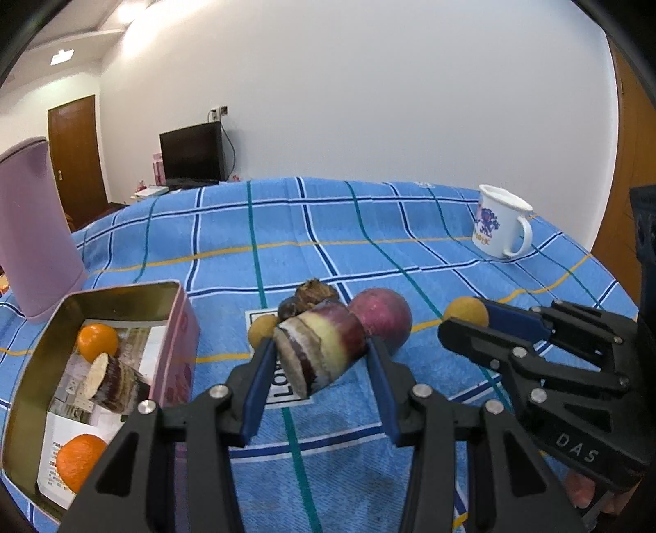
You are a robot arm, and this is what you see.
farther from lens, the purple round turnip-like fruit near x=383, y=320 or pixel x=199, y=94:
Pixel x=199, y=94
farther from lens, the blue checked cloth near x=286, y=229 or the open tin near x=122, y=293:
The blue checked cloth
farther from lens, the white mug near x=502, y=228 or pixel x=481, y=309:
The white mug near x=502, y=228
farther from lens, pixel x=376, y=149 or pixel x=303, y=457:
Pixel x=376, y=149
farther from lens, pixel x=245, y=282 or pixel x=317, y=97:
Pixel x=317, y=97
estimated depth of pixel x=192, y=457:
0.05 m
